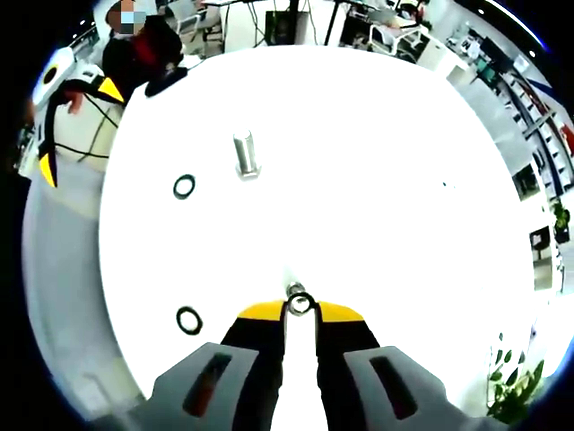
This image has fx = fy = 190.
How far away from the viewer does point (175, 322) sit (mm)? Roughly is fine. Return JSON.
{"answer_mm": 166}
